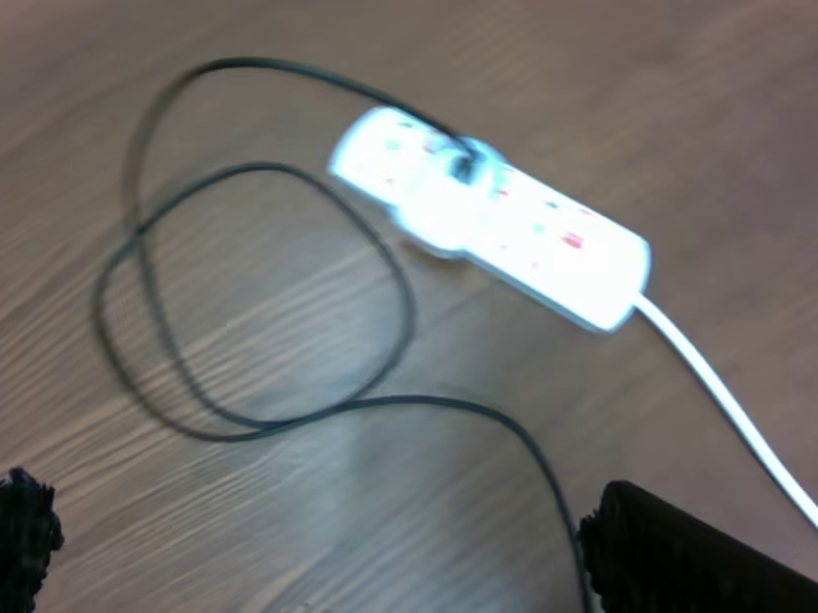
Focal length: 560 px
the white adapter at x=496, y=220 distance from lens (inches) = 13.8
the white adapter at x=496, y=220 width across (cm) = 6.6
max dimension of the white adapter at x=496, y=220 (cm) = 21.2
